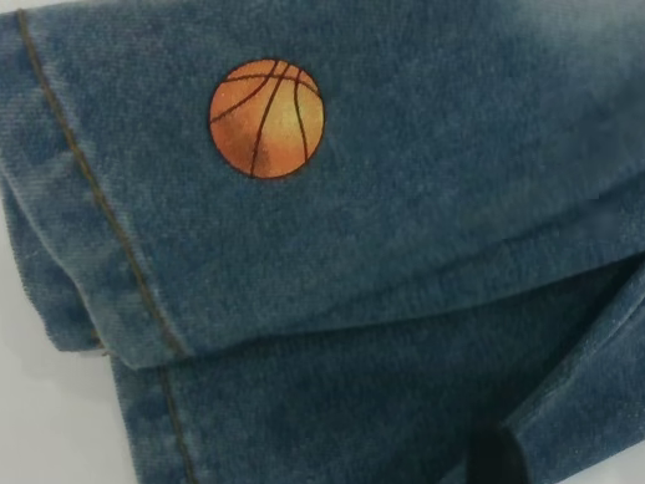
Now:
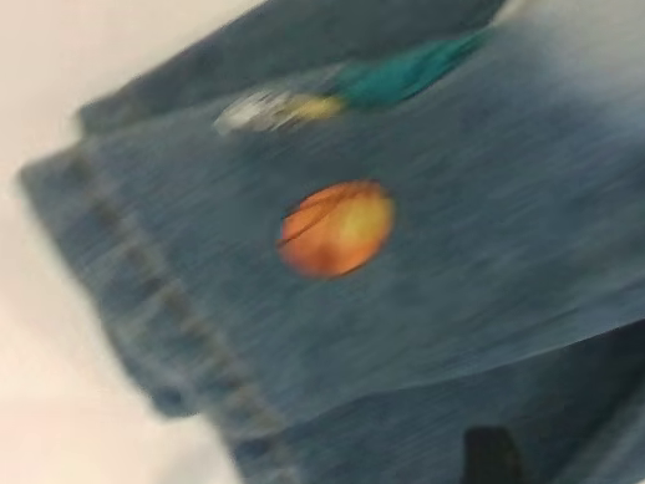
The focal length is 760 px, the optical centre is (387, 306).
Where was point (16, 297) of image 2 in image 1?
out of view
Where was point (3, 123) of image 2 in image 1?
out of view
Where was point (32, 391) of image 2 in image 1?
out of view
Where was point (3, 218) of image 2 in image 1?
out of view
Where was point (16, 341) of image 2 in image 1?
out of view
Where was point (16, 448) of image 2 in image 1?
out of view
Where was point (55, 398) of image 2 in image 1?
out of view
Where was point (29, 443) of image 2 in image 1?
out of view
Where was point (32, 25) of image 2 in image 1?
out of view
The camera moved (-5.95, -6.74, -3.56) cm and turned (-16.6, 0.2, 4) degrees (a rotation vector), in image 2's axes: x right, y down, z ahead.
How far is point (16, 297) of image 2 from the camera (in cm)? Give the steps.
Same point in image 1: out of view, so can't triangulate
Depth ≈ 29.0 cm
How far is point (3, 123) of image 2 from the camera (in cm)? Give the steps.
Same point in image 1: out of view, so can't triangulate
Depth ≈ 29.3 cm
